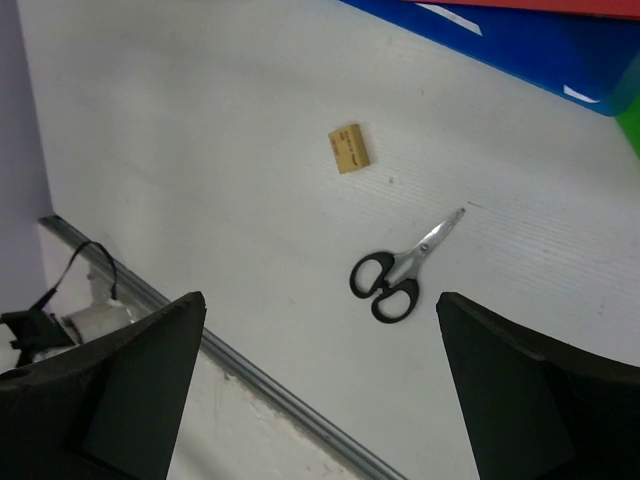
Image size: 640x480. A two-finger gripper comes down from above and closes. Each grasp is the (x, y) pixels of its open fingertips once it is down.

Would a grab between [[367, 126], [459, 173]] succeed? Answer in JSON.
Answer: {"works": false, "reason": "misses"}

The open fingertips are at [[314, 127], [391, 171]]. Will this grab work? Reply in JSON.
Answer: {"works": true}

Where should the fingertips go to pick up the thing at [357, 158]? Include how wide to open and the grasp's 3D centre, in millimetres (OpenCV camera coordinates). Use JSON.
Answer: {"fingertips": [[328, 158], [375, 139]], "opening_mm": 45, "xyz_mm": [20, -71, 300]}

